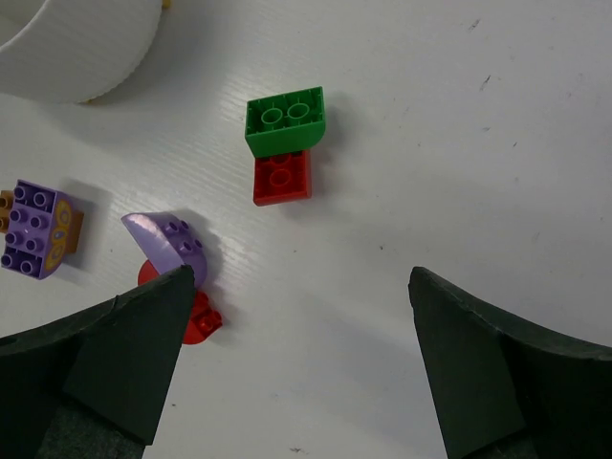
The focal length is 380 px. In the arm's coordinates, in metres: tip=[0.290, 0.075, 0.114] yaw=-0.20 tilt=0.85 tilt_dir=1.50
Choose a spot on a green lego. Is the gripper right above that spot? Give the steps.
Green lego: at (285, 123)
Spot straight below the gripper: (330, 248)
Offset right in the picture ≈ -0.025 m
Offset up in the picture ≈ 0.078 m
Picture right, in the arm's axes = (cos(yaw), sin(yaw)) = (cos(-0.20), sin(-0.20)) = (0.980, -0.199)
Picture up, in the arm's axes = (-sin(yaw), cos(yaw)) = (0.199, 0.980)
Move = offset right * picture right + offset up * picture up = -0.025 * (0.980, -0.199) + 0.078 * (0.199, 0.980) = (-0.009, 0.081) m
Goal = tip + move = (0.290, 0.075) + (-0.009, 0.081) = (0.281, 0.156) m
Distance to move = sqrt((-0.009)^2 + 0.081^2) = 0.081 m
Lined up (within 0.02 m)? 0.081 >= 0.02, so no
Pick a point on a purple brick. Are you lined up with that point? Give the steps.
Purple brick: at (166, 239)
Spot straight below the gripper: (330, 248)
Offset right in the picture ≈ -0.100 m
Offset up in the picture ≈ 0.007 m
Picture right, in the arm's axes = (cos(yaw), sin(yaw)) = (cos(-0.20), sin(-0.20)) = (0.980, -0.199)
Picture up, in the arm's axes = (-sin(yaw), cos(yaw)) = (0.199, 0.980)
Move = offset right * picture right + offset up * picture up = -0.100 * (0.980, -0.199) + 0.007 * (0.199, 0.980) = (-0.097, 0.027) m
Goal = tip + move = (0.290, 0.075) + (-0.097, 0.027) = (0.193, 0.102) m
Distance to move = sqrt((-0.097)^2 + 0.027^2) = 0.101 m
Lined up (within 0.02 m)? 0.101 >= 0.02, so no
